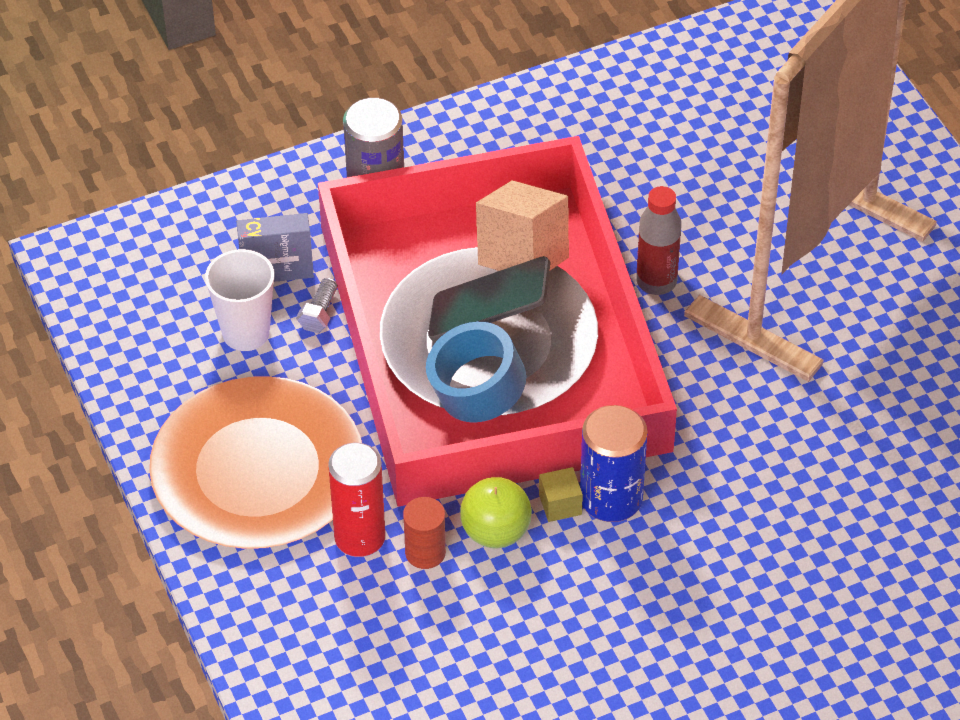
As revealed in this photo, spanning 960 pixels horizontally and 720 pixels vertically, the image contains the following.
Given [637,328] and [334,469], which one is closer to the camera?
[334,469]

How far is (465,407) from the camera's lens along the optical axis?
2930mm

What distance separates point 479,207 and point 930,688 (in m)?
0.72

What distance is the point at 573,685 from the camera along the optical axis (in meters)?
2.79

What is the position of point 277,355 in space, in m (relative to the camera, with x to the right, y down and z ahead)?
(-0.221, -0.005, 3.053)

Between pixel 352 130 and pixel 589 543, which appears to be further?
pixel 352 130

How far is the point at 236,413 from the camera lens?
2.99 m

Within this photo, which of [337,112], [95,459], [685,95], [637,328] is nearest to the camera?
[637,328]

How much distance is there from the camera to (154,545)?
9.503ft

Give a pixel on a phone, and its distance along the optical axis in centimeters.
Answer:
(491, 297), 302.6 centimeters

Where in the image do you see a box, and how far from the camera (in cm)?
(522, 226), 302.0 cm

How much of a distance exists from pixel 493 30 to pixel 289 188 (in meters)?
1.25

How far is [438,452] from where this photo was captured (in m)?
2.88

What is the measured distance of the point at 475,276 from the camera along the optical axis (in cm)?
310.4

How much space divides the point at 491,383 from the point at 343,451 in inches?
7.73

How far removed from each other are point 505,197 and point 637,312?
200mm

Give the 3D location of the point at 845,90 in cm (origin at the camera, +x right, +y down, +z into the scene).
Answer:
(37.6, -27.7, 287.9)

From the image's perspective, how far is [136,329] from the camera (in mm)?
3077

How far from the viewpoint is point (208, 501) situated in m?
2.92
